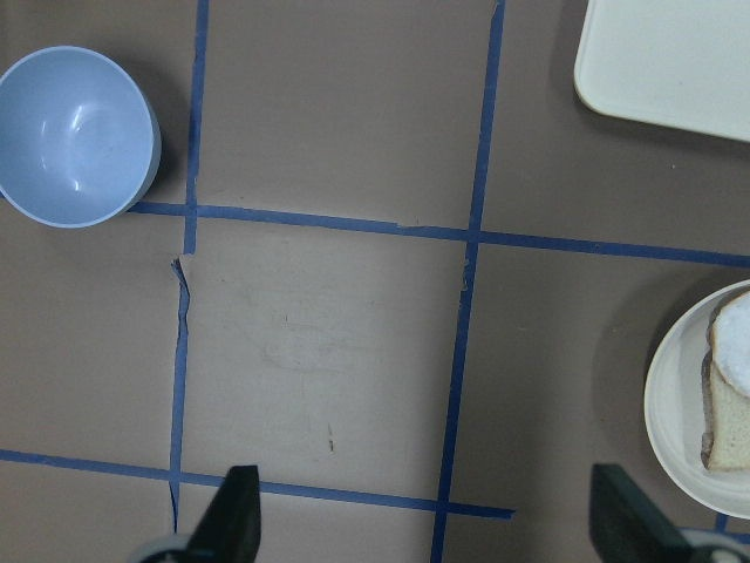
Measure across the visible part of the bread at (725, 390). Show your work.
Real span ≈ 13.9 cm
Opposite edges: (725, 303), (725, 470)
Apparent span = 470 - 303 = 167 px
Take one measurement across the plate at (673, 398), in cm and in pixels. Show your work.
Real span ≈ 16.0 cm
Opposite edges: (697, 304), (697, 500)
Apparent span = 500 - 304 = 196 px
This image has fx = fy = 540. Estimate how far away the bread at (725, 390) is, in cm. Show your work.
Distance = focal length · real span / apparent span = 540 · 13.9 / 167 = 44.9 cm
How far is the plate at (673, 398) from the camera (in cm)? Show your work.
Distance = focal length · real span / apparent span = 540 · 16.0 / 196 = 44.1 cm
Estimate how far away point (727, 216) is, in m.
0.444
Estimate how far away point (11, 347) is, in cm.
48.6
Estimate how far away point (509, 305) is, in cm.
46.1
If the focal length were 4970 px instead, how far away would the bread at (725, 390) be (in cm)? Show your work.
Distance = focal length · real span / apparent span = 4970 · 13.9 / 167 = 413.7 cm
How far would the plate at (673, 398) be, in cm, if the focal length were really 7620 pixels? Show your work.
Distance = focal length · real span / apparent span = 7620 · 16.0 / 196 = 622.0 cm
